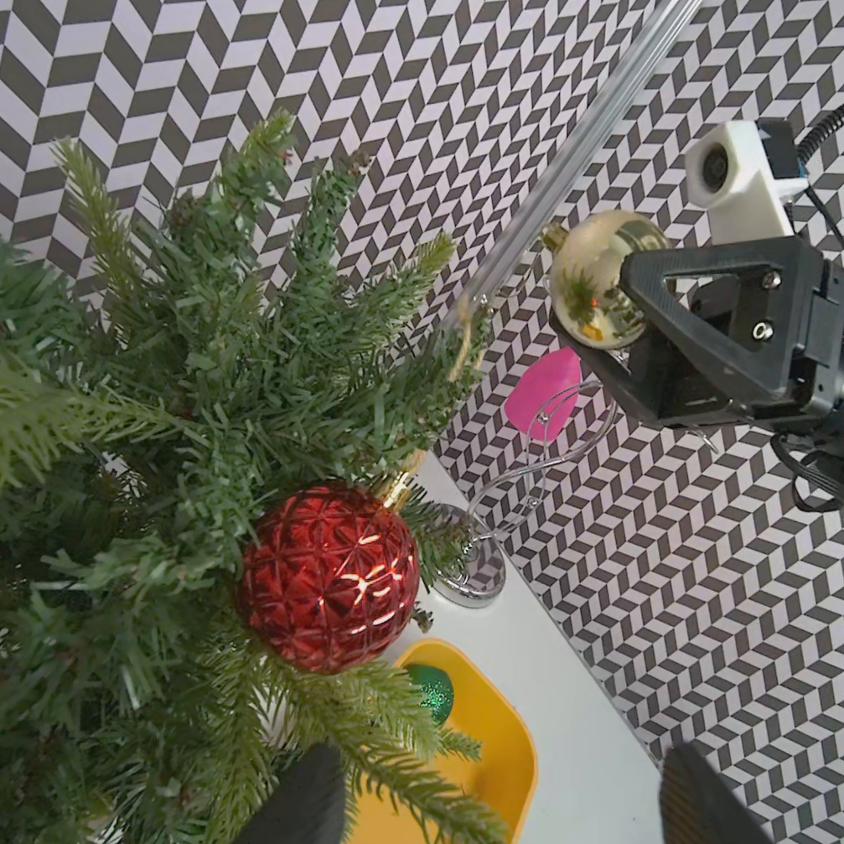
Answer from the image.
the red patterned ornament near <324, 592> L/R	left
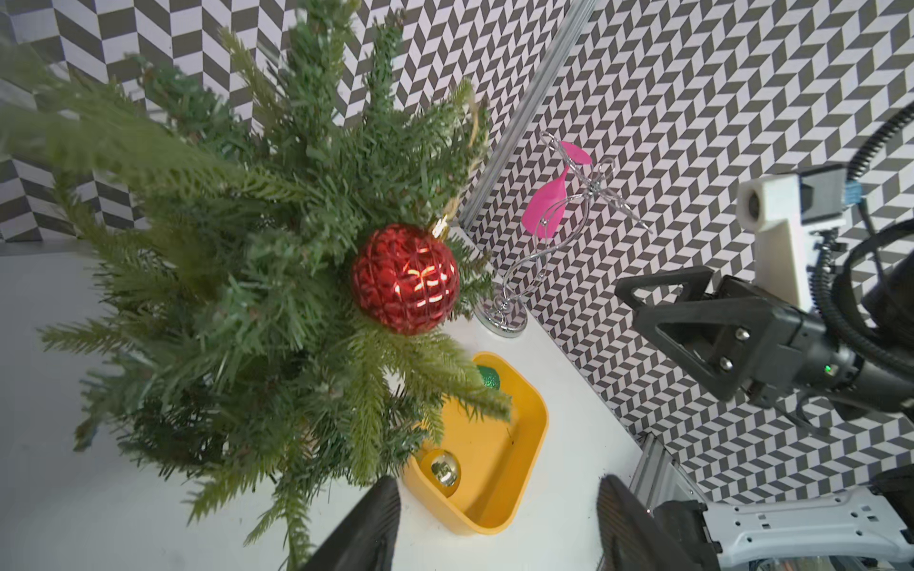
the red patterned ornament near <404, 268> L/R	left
